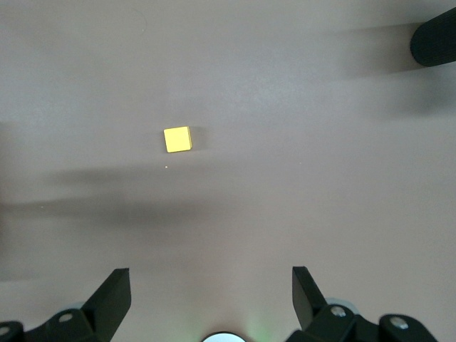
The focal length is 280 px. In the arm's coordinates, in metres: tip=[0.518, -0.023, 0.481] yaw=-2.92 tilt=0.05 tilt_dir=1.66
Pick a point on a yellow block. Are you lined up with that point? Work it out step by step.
Yellow block: pixel (178, 139)
Where the gripper would land: (224, 163)
Error right in the image ~ -0.094 m
Error up in the image ~ 0.059 m
Image right, in the arm's axes = (cos(yaw), sin(yaw)) = (cos(-2.92), sin(-2.92)) = (-0.976, -0.220)
Image up, in the arm's axes = (-sin(yaw), cos(yaw)) = (0.220, -0.976)
Move = error right * image right + error up * image up = -0.094 * (-0.976, -0.220) + 0.059 * (0.220, -0.976) = (0.105, -0.037) m
New position = tip + move = (0.518, -0.023) + (0.105, -0.037) = (0.623, -0.060) m
Length of the move = sqrt(0.105**2 + (-0.037)**2) = 0.111 m
Lined up (within 0.02 m)? 0.111 >= 0.02, so no
